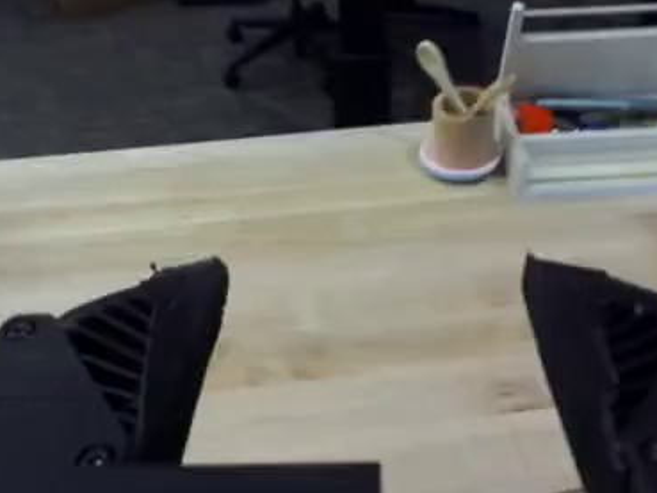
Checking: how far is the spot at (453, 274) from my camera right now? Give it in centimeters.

It's 53.4 centimeters away.

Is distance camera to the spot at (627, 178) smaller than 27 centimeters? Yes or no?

No

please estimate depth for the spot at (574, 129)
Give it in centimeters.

Approximately 61.9 centimeters.

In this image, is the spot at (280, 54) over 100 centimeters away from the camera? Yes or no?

Yes

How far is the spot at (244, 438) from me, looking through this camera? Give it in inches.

I'd say 17.4 inches.

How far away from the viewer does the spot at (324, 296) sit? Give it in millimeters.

Looks like 528 millimeters.

